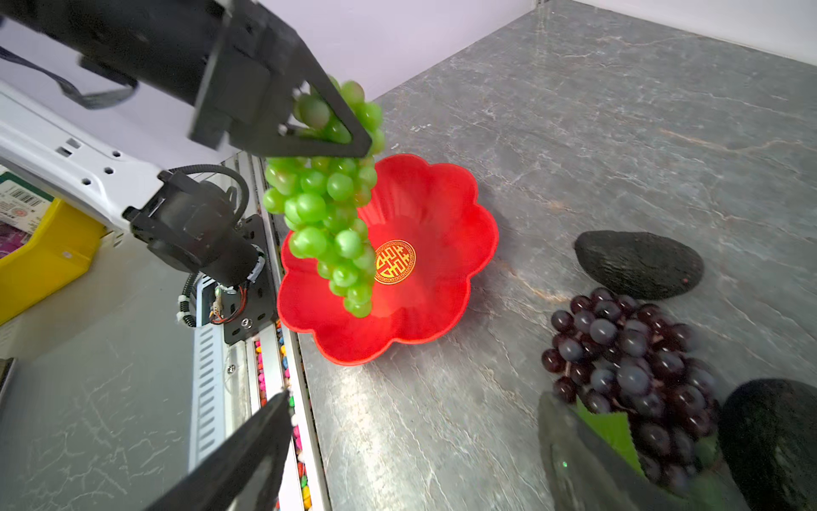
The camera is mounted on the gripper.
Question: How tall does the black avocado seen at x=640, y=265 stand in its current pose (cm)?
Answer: The black avocado seen at x=640, y=265 rises 5.1 cm from the table.

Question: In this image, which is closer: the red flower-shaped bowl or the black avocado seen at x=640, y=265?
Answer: In the comparison between the red flower-shaped bowl and the black avocado seen at x=640, y=265, the closer to the camera is the black avocado.

